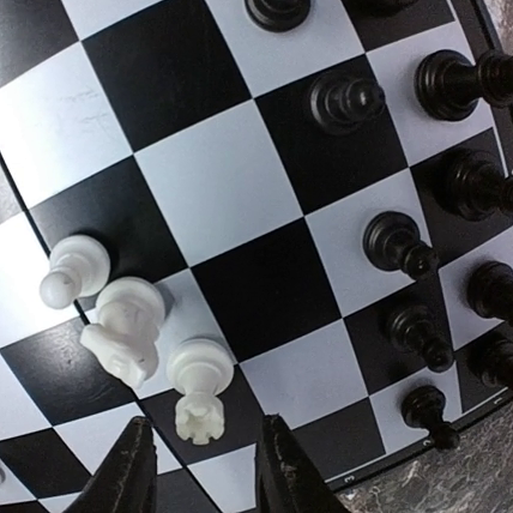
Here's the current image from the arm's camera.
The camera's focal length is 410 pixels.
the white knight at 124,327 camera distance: 8.7 centimeters.
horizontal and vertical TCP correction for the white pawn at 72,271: Left by 2.9 centimeters, then up by 4.1 centimeters.
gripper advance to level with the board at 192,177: 3.2 centimeters.
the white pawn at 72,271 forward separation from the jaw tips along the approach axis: 1.2 centimeters.
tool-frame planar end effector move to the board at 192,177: Left by 0.4 centimeters, then up by 5.5 centimeters.
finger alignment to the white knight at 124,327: Left by 1.8 centimeters, then up by 3.0 centimeters.
